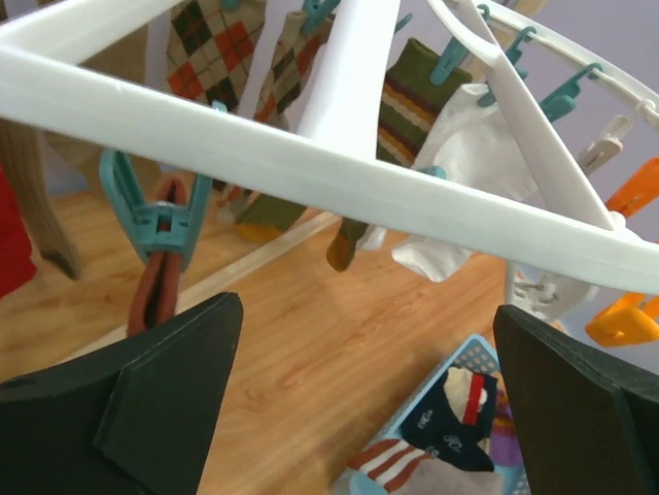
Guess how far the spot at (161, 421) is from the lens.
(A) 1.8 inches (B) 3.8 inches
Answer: B
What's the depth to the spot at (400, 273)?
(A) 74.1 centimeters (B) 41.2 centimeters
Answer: A
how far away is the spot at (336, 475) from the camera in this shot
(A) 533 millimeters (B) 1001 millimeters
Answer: A
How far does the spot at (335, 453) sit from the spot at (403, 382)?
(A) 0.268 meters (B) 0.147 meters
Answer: B
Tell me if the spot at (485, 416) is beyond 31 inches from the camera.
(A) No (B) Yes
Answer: A
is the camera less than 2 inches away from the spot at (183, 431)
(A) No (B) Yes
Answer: A
